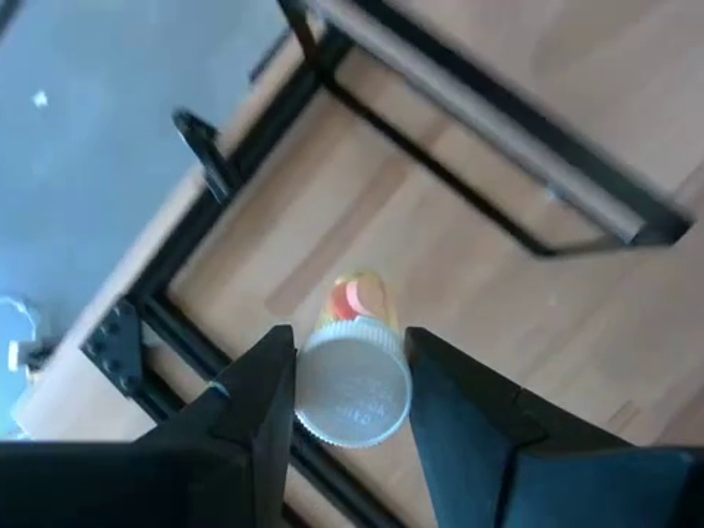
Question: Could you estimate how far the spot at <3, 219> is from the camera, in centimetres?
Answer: Approximately 133.1 cm.

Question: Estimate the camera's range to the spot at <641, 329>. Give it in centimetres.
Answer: Approximately 33.3 cm.

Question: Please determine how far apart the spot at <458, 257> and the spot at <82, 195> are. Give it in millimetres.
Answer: Approximately 1270 mm.

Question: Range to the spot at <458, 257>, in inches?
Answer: Approximately 13.9 in.

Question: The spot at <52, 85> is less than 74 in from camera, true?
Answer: Yes.

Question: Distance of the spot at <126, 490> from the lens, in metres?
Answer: Approximately 0.033 m.

